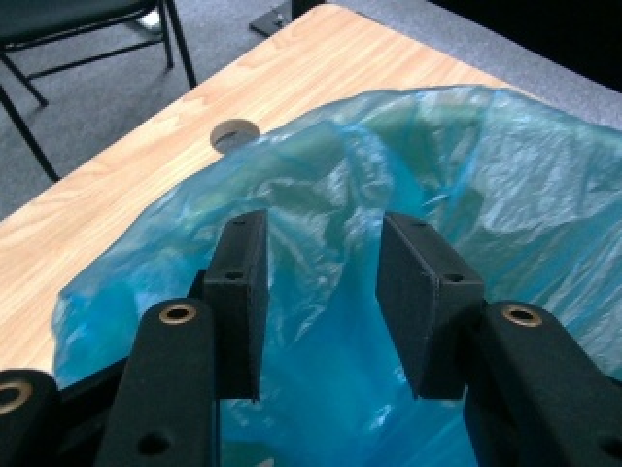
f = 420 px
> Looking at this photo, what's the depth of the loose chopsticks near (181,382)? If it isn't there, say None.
None
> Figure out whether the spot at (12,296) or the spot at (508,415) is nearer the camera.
the spot at (508,415)
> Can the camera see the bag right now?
yes
